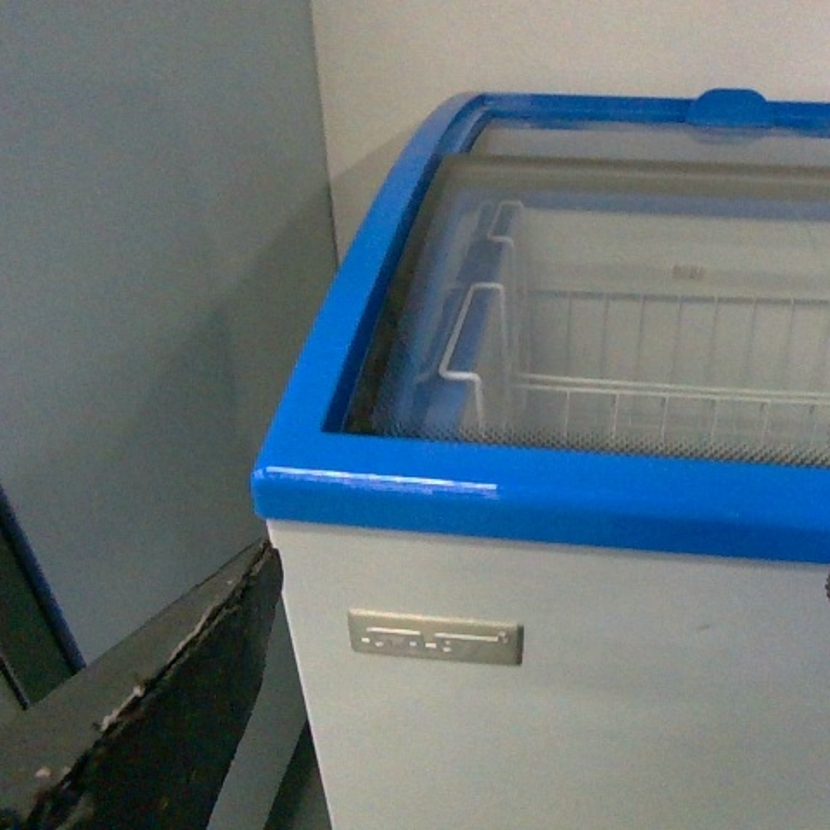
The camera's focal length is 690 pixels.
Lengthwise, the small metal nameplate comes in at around 7.0 centimeters.
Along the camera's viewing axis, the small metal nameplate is 28.1 centimeters out.
